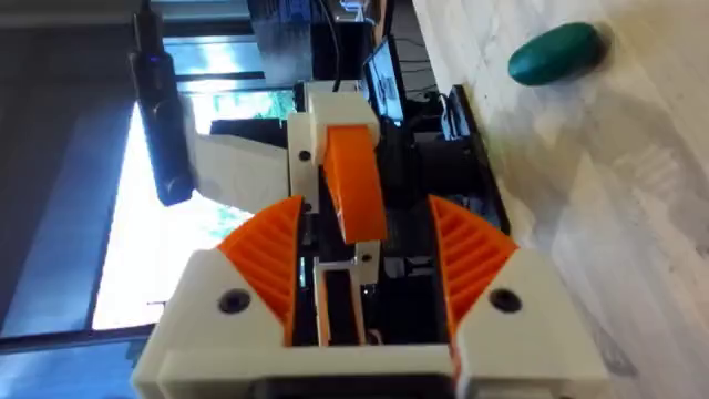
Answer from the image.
Is point (206, 77) further back in the scene than point (74, 265)? Answer: yes
I want to know how far point (632, 200) is from the camera. Measure in inches. Roughly is fine. Tell me briefly. Answer: Measured from the camera, point (632, 200) is 9 inches away.
please estimate depth for point (276, 360)
Measure in inches. Roughly is fine. Tell me briefly. Answer: Judging by eye, point (276, 360) is 4 inches from the camera.
Quick one: depth of point (559, 134), in inches? Roughly is fine. Tell me briefly. Answer: Looking through the camera, point (559, 134) is about 12 inches away.
Point (265, 357) — depth, in inches? Roughly is fine. Tell me briefly. Answer: The depth at point (265, 357) is 4 inches.
how far away is point (155, 256) from the camera in this shot
Measure in inches. Roughly is fine. Tell me briefly. Answer: The z-distance from the camera to point (155, 256) is 97 inches.
